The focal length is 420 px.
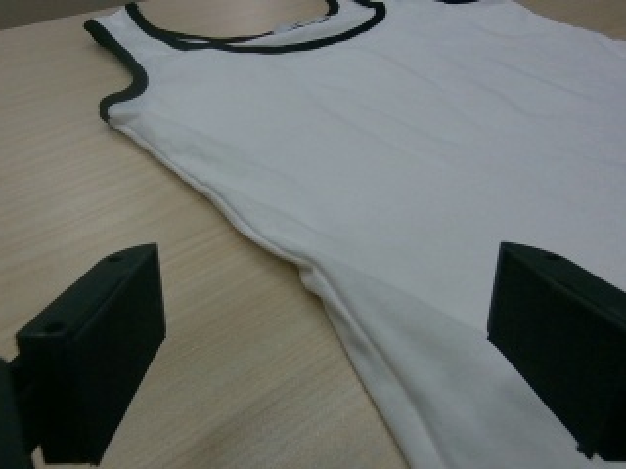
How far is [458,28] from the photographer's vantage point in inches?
14.18

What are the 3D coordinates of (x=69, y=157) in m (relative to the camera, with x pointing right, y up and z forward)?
(-0.130, 0.041, 0.218)

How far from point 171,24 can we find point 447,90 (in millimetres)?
261

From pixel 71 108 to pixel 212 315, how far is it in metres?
0.196

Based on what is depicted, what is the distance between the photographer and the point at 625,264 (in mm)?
168

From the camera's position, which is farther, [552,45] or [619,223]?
[552,45]

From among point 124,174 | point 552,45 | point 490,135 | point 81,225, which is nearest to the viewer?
point 81,225

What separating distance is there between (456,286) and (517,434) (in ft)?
0.172

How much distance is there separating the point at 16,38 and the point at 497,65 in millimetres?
400

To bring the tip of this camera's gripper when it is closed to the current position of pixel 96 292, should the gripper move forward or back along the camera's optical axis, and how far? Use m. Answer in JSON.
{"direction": "back", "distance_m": 0.040}

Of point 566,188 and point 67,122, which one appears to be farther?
point 67,122

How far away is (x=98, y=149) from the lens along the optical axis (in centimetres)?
22.3

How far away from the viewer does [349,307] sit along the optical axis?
146 mm

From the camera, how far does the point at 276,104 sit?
0.253m

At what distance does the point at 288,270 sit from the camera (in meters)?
0.161

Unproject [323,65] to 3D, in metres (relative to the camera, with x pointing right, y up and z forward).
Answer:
(0.007, 0.120, 0.301)

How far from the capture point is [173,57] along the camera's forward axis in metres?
0.312

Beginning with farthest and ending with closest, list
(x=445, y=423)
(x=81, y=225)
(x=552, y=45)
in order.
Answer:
(x=552, y=45) → (x=81, y=225) → (x=445, y=423)

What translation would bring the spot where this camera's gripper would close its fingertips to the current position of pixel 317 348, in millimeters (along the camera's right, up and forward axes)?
(-3, -30, 24)

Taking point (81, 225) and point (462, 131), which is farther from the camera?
point (462, 131)

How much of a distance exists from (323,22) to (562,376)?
36.0 centimetres

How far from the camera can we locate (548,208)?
187mm

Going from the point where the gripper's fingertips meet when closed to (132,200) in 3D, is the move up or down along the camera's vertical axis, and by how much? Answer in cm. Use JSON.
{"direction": "up", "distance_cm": 2.2}

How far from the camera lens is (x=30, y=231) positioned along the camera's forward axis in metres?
0.175

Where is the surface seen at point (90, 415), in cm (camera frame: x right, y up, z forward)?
(-3.6, -2.9, 6.5)

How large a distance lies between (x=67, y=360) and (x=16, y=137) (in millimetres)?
230

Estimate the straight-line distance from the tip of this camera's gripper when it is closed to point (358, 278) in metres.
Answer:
0.045
